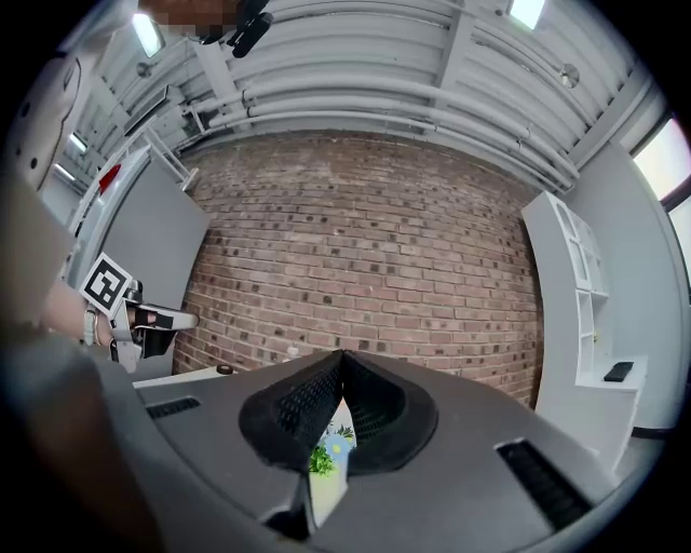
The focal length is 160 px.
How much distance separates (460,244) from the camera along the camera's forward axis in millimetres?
815

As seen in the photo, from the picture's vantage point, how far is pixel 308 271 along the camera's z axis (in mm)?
777

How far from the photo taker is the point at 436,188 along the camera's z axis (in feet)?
3.06

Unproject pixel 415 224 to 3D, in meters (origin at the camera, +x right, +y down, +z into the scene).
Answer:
(0.383, -0.274, 0.850)

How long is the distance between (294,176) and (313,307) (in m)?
0.85

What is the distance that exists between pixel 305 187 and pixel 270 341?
892 mm

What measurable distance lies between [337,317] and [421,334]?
396 millimetres

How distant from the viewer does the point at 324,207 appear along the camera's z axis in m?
0.88

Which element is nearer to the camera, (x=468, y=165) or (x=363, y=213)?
(x=363, y=213)

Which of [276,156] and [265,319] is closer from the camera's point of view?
[265,319]

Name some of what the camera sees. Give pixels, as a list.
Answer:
- flowers [323,455]

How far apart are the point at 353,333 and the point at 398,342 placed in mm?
208

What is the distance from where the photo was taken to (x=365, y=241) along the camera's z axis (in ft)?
2.69

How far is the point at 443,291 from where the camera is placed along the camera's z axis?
0.74m

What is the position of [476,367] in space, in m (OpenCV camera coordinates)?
(0.654, 0.474, 0.622)

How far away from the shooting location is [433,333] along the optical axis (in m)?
0.69

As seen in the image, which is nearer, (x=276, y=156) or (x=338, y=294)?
(x=338, y=294)

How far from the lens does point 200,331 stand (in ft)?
2.24
